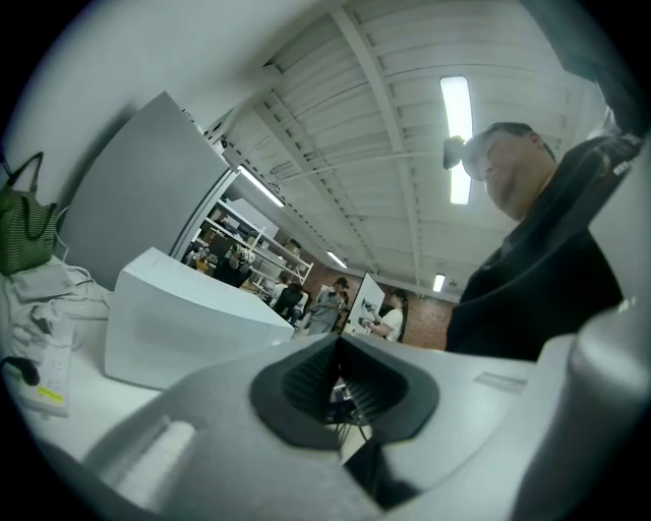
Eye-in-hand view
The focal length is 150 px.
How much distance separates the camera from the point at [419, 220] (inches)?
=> 89.4 in
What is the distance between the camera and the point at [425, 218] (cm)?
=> 216.7 cm
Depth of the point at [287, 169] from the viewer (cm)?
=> 254.3 cm
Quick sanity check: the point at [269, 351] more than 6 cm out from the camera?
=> yes
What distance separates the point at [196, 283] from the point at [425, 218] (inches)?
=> 106.5 in
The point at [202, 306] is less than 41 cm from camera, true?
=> yes
